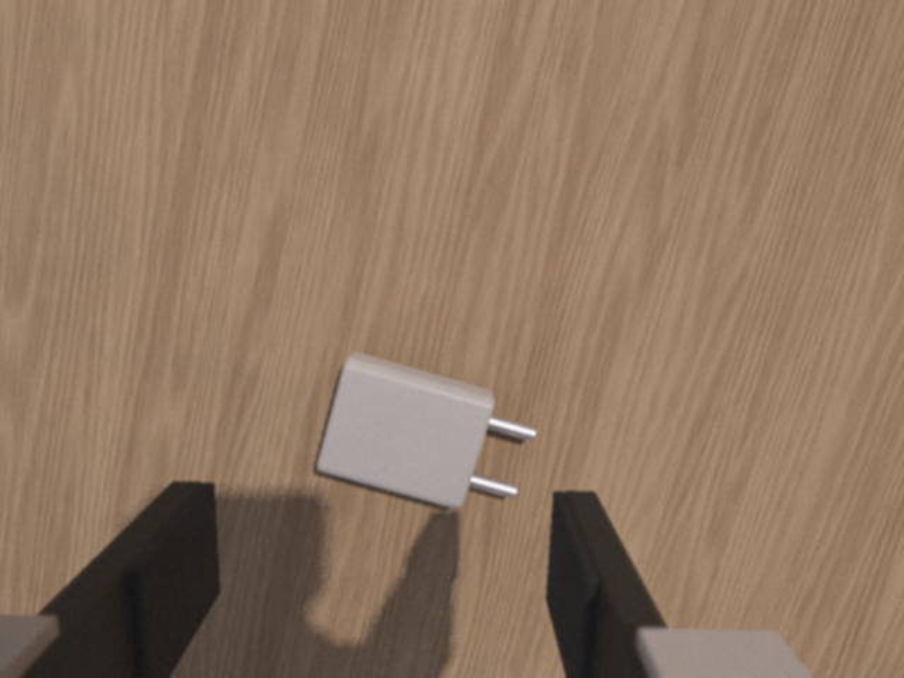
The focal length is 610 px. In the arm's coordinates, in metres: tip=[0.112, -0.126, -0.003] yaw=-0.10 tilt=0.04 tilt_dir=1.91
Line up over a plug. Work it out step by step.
Plug: pixel (413, 431)
Spot straight below the gripper: (408, 436)
Error right in the image ≈ 0.001 m
Error up in the image ≈ 0.001 m
Image right, in the arm's axes = (cos(yaw), sin(yaw)) = (cos(-0.10), sin(-0.10)) = (0.995, -0.100)
Image up, in the arm's axes = (-sin(yaw), cos(yaw)) = (0.100, 0.995)
Move = error right × image right + error up × image up = 0.001 × (0.995, -0.100) + 0.001 × (0.100, 0.995) = (0.001, 0.001) m
Goal = tip + move = (0.112, -0.126) + (0.001, 0.001) = (0.113, -0.125) m
Distance to move = √(0.001² + 0.001²) = 0.001 m
Lined up to begin with (within 0.02 m)? 0.001 < 0.02, so yes
